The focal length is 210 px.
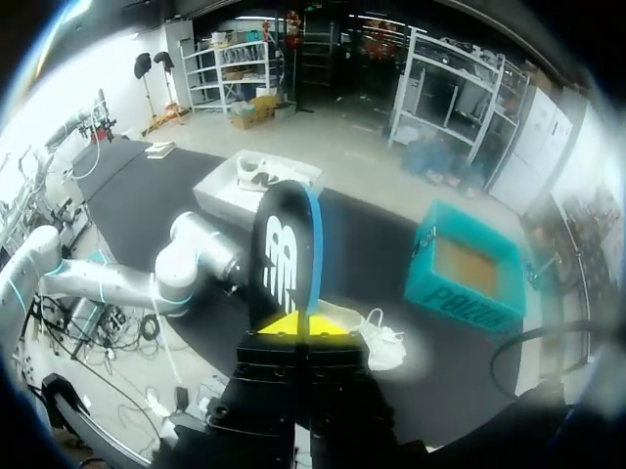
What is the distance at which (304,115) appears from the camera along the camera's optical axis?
10.312ft

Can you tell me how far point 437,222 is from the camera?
23.56 inches

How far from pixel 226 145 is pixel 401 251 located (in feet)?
8.99

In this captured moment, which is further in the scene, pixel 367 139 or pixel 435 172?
pixel 367 139

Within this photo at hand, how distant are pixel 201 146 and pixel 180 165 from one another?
83.19 inches

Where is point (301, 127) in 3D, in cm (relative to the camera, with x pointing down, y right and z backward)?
(-165.6, -7.2, -282.4)

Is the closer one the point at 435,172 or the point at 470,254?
the point at 470,254

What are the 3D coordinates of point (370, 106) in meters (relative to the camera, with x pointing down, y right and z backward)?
(-2.795, 1.360, -3.623)

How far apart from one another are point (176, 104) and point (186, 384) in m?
5.15

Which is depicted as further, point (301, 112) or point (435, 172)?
point (301, 112)

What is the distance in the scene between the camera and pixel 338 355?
0.07 meters

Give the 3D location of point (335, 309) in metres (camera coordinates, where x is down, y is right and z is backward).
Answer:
(0.156, 0.063, -0.423)

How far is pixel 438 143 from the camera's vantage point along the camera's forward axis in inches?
76.19

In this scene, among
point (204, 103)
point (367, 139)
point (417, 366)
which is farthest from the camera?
point (204, 103)

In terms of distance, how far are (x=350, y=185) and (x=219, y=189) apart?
152.8 cm

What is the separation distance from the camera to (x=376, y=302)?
0.51 meters

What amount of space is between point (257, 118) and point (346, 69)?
265.3 cm

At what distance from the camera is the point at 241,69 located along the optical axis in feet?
8.65

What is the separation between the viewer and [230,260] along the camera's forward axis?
44.6 cm

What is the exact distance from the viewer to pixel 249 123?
2.77 m

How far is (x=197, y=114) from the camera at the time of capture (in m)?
3.57

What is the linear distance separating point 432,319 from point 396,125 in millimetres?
2697

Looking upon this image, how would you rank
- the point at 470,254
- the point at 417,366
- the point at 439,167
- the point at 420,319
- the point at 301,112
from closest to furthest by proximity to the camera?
the point at 417,366 → the point at 420,319 → the point at 470,254 → the point at 439,167 → the point at 301,112
